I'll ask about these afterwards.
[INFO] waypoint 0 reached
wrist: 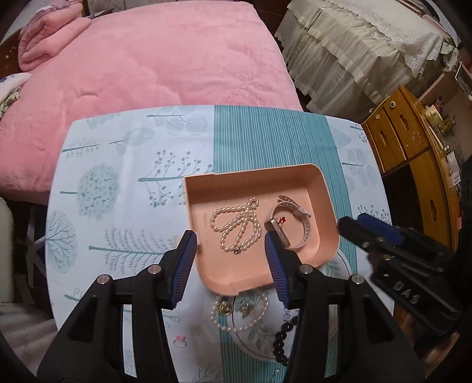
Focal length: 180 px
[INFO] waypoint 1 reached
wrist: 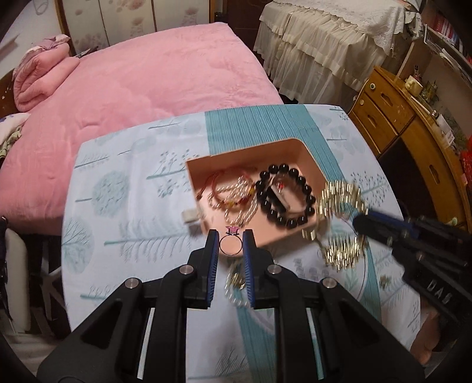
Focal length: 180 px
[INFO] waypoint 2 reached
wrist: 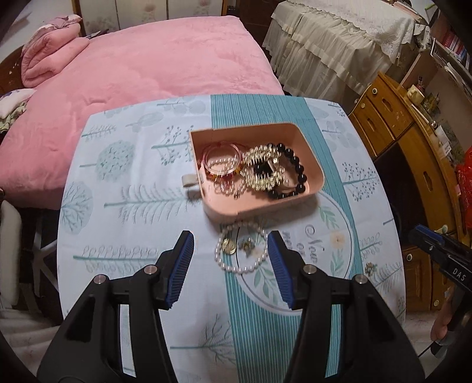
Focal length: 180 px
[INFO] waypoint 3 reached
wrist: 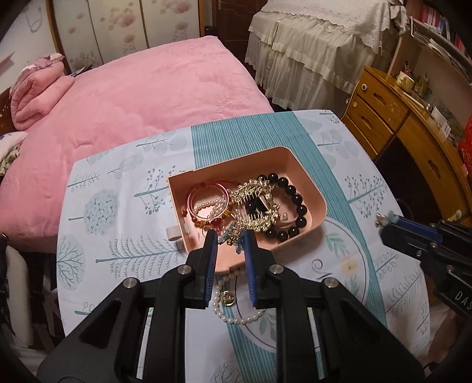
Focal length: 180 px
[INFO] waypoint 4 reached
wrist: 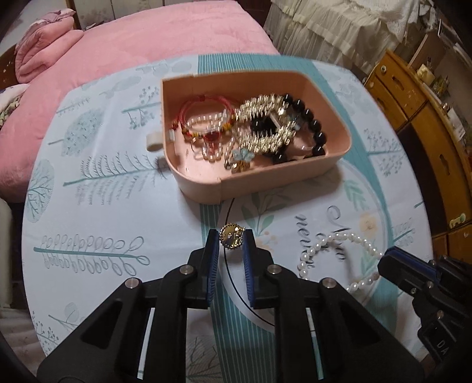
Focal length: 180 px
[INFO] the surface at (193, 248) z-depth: 5.8 inches
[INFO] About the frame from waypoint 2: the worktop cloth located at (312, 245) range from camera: 9.6 inches
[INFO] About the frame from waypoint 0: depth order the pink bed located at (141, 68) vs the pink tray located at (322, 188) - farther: the pink bed
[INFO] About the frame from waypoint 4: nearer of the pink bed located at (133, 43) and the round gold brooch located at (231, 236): the round gold brooch
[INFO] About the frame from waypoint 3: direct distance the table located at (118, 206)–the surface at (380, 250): 17.3 inches
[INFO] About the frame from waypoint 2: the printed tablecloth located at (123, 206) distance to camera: 9.4 inches
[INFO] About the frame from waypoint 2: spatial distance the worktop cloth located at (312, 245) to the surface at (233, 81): 23.6 inches
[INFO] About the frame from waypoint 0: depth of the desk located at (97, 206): 8.2 inches
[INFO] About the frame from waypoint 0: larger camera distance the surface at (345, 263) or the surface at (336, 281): the surface at (345, 263)
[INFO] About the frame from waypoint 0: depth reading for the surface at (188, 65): 20.1 inches
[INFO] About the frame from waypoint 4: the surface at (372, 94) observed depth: 25.5 inches
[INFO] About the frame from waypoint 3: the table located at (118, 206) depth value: 10.0 inches
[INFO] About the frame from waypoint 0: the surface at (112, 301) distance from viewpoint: 2.2 inches
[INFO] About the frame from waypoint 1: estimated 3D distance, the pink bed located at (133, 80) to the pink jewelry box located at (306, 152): 32.9 inches
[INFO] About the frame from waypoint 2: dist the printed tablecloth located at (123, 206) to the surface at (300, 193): 10.5 inches
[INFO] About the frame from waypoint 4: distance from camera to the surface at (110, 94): 8.6 inches
